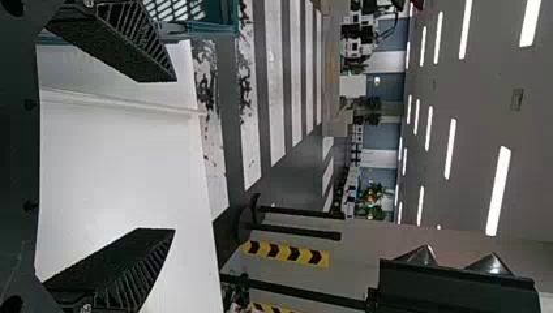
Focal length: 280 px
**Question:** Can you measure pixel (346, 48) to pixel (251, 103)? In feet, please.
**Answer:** 22.0 feet.

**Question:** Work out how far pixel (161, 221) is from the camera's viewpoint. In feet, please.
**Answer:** 1.6 feet.

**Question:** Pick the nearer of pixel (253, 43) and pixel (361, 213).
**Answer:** Pixel (253, 43).

